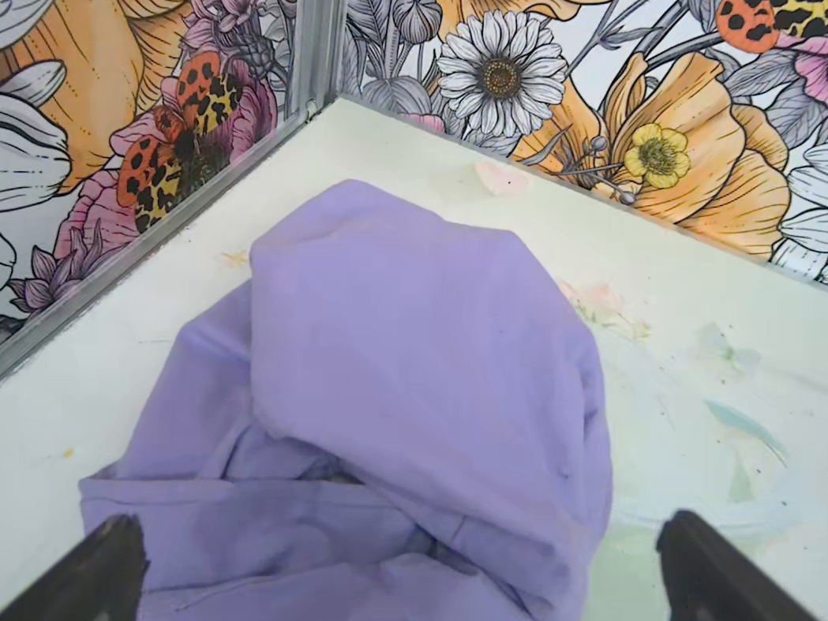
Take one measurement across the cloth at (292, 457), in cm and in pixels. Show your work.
Real size ≈ 23.2 cm
Opposite edges: (121, 457), (609, 457)
Size in pixels = 609 - 121 = 488 px
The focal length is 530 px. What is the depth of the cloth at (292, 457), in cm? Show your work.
Depth = focal length * real size / size in pixels = 530 * 23.2 / 488 = 25.2 cm
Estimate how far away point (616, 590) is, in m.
0.26
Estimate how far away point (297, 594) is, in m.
0.20
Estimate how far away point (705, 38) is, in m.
0.45
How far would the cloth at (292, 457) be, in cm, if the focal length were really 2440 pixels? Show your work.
Depth = focal length * real size / size in pixels = 2440 * 23.2 / 488 = 116.0 cm
